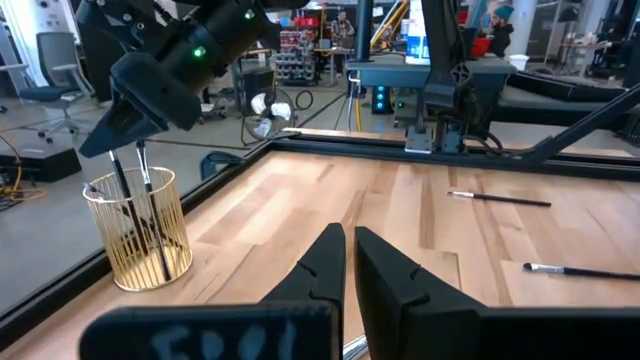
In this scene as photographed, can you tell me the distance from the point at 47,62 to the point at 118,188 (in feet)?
13.687

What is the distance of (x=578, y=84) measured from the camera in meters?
0.814

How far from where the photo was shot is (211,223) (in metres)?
0.432

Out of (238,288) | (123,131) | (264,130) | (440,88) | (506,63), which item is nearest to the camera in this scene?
(123,131)

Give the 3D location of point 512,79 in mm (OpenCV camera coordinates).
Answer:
(593, -324, 1005)

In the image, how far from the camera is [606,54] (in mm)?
3694

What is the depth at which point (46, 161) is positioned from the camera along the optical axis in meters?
2.549

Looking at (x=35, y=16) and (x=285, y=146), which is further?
(x=35, y=16)

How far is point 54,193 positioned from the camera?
2.404m

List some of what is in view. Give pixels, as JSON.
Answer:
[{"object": "glass cup", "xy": [139, 228]}]

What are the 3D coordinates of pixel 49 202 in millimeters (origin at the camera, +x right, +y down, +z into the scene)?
(-1942, 139, 2274)

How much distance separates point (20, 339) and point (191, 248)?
0.158 m

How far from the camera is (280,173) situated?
0.584m

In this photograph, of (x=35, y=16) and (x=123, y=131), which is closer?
(x=123, y=131)

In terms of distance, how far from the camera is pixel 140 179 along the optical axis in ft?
1.116

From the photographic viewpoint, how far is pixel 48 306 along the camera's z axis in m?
0.288

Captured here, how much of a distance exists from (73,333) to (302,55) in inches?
198.67

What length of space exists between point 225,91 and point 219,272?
417.2 cm
